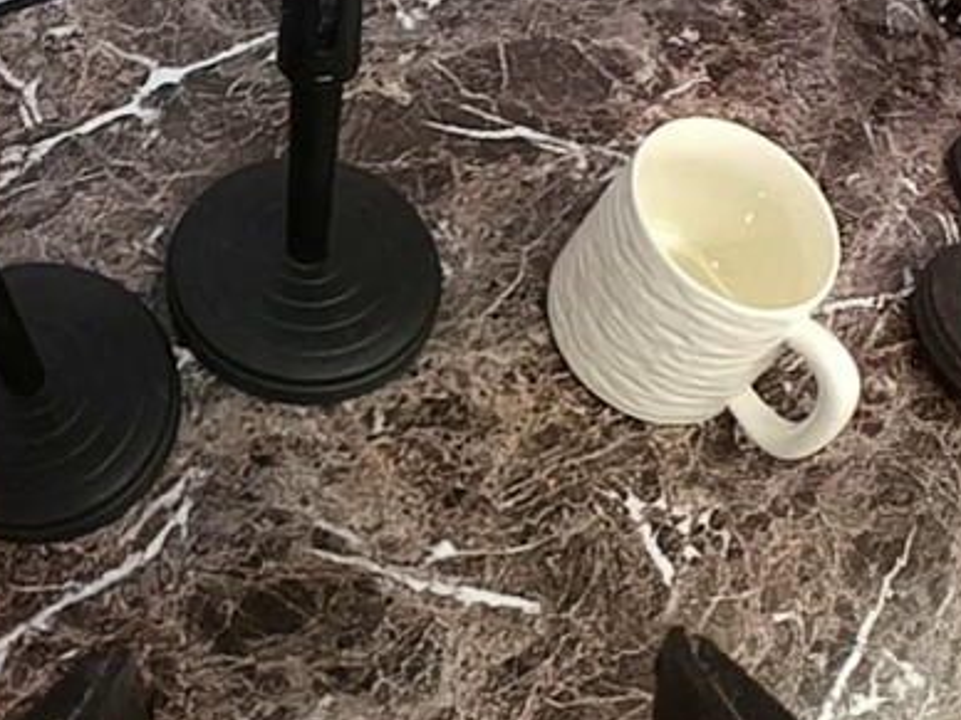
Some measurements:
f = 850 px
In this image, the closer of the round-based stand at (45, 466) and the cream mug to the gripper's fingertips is the round-based stand.
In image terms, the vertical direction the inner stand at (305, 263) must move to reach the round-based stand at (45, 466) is down.
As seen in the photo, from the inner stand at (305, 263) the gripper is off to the right.
